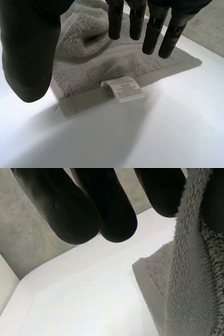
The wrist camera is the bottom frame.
How far away from the viewer does the spot at column 130, row 314 sit in millimetres?
Answer:
342
How far away from the viewer does the spot at column 71, row 331 sit in millimetres?
Answer:
383
How far away from the viewer does the spot at column 76, row 272 sit in millimetres?
Answer:
557
How far away from the viewer does the spot at column 122, row 276 sit in millimetres?
Answer:
440
